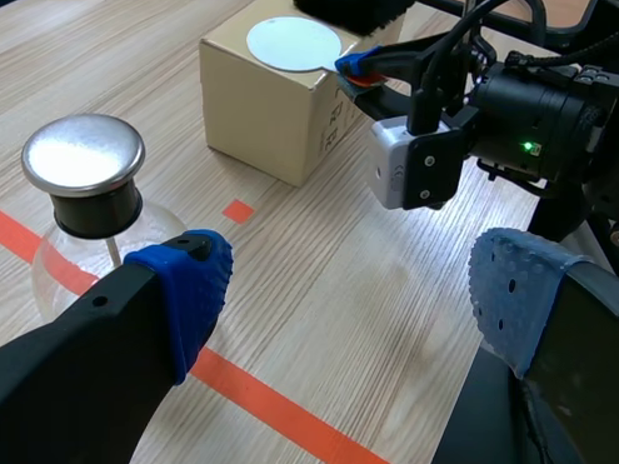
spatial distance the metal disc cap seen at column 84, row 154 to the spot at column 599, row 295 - 19.6 cm
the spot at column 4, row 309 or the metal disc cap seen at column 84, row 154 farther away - the spot at column 4, row 309
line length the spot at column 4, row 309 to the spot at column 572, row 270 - 34.5 cm
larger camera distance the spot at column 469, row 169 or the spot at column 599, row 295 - the spot at column 469, row 169
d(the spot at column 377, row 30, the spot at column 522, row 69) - 15.5 cm
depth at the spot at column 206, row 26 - 55.1 cm
